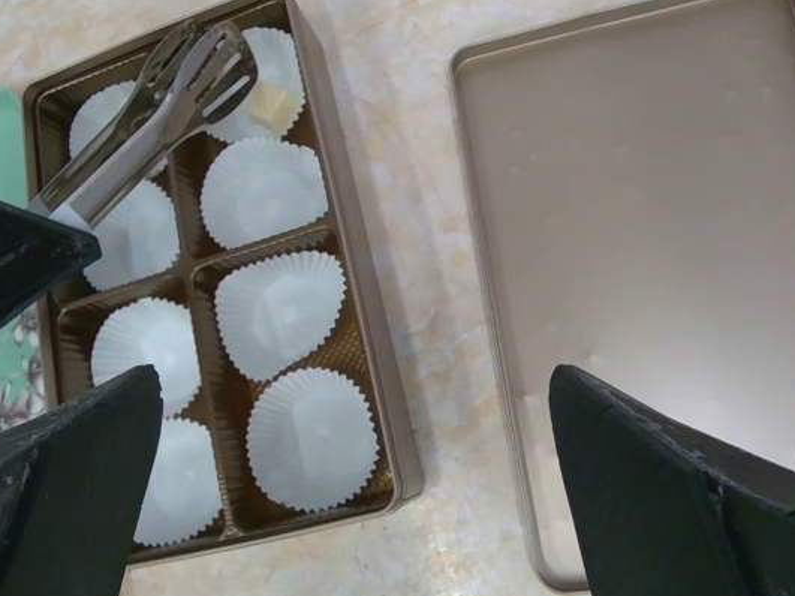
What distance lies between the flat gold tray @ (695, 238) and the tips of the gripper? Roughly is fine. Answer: Around 28 centimeters to the flat gold tray @ (695, 238).
